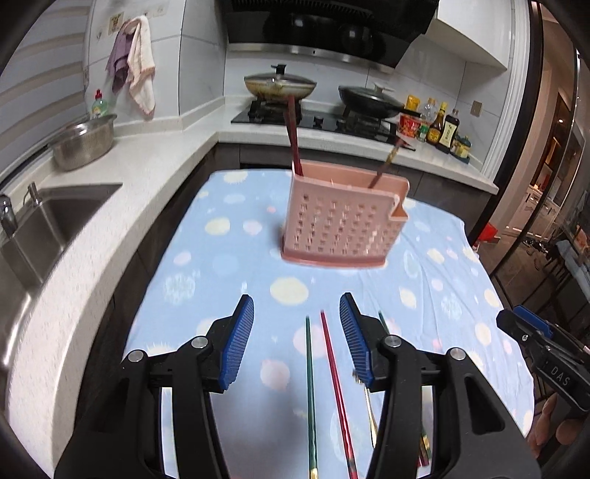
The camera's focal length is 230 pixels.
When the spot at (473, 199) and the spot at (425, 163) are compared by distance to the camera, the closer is the spot at (425, 163).
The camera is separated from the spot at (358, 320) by 9.2cm.
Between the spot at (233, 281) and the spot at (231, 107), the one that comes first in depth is the spot at (233, 281).
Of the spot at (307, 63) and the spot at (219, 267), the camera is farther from the spot at (307, 63).
